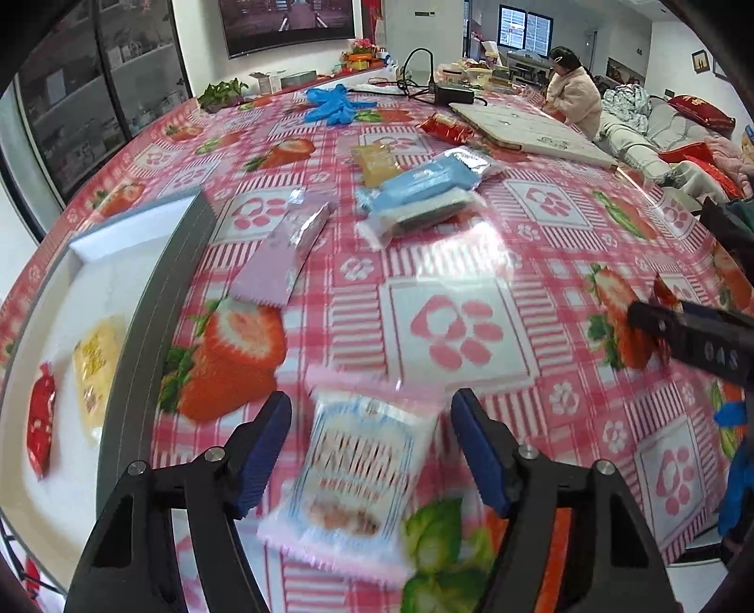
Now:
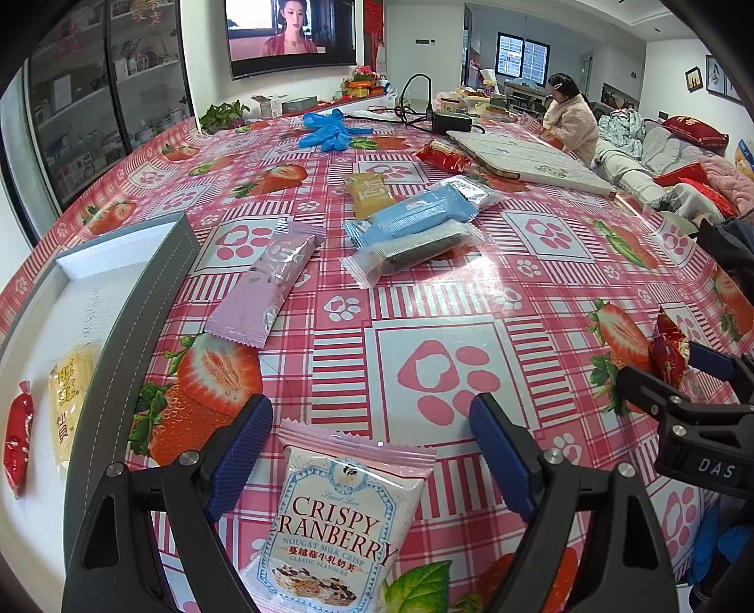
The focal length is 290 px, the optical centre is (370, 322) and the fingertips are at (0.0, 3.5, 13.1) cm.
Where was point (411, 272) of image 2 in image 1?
[419, 235]
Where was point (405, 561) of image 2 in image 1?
[421, 494]
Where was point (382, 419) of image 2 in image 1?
[398, 363]
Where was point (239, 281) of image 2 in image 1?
[259, 248]
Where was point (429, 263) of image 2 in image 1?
[435, 227]
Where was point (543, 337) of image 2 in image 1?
[542, 295]
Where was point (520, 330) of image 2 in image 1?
[520, 287]
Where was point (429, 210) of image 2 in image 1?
[434, 178]
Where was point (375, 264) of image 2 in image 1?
[386, 228]
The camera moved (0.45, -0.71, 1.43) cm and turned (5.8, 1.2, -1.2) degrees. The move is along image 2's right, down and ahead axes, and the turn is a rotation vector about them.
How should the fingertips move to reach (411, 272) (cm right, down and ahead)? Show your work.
In image 1: (419, 235)
Lens distortion: small
With the camera's turn undone = (419, 235) rotated by (-5.8, -1.2, 1.2) degrees = (413, 267)
Shift in y = 267 − 272 = -5 px, too small to triangulate
Estimated depth ≈ 17.0 cm
Right of the camera = (x − centre x) × depth / focal length = (411 − 370) × 17.0 / 290 = 2.4 cm
Down from the camera = (y − centre y) × depth / focal length = (272 − 322) × 17.0 / 290 = -2.9 cm
From the fingertips = (right, down, depth) − fingertips = (2.4, -2.9, 17.0) − (0.0, 3.5, 13.1) = (2.4, -6.4, 3.9) cm
If I closed now, would that point be between the fingertips? no
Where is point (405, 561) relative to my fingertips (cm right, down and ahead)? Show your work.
In image 1: (421, 494)
Lens distortion: too large to triangulate
Estimated depth ≈ 7.7 cm
Right of the camera ≈ 1.3 cm
Down from the camera ≈ 8.5 cm
From the fingertips = (right, down, depth) − fingertips = (1.3, 8.5, 7.7) − (0.0, 3.5, 13.1) = (1.3, 5.0, -5.4) cm
If I closed now, would that point be between the fingertips? no
